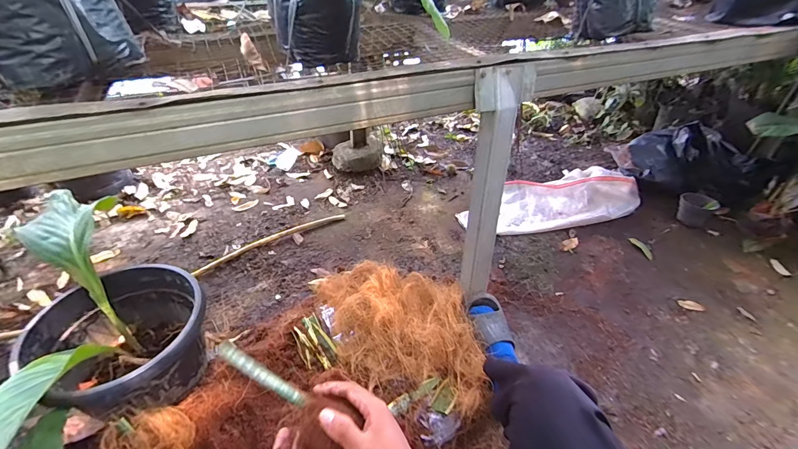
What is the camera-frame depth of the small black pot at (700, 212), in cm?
154.6
